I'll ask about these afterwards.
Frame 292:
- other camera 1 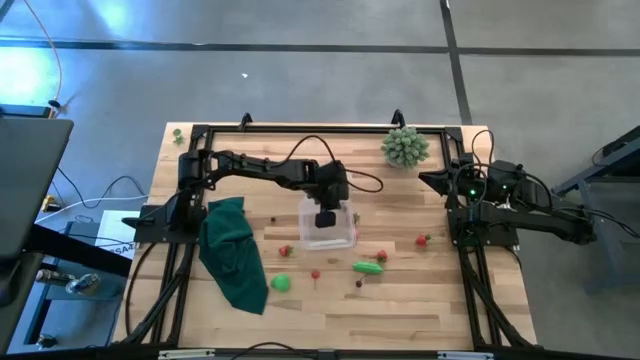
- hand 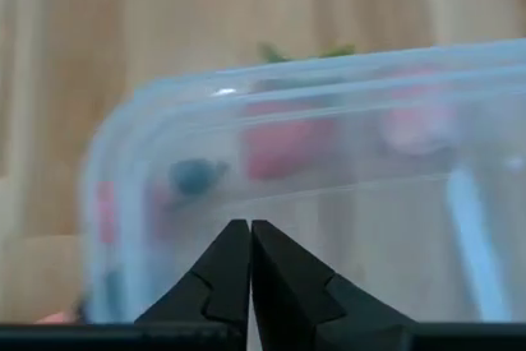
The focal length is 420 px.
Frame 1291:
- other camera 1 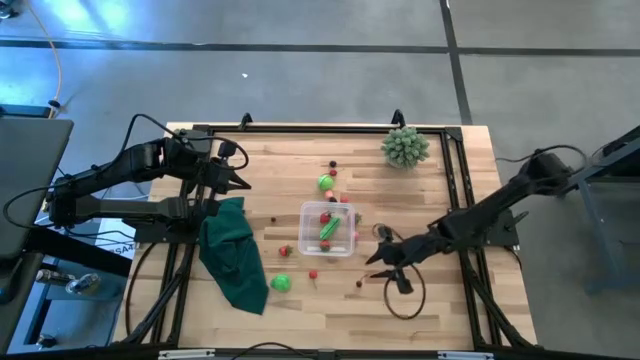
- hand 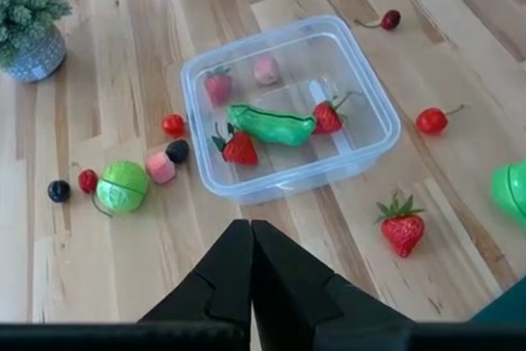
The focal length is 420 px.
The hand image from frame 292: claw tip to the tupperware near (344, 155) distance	0.066 meters
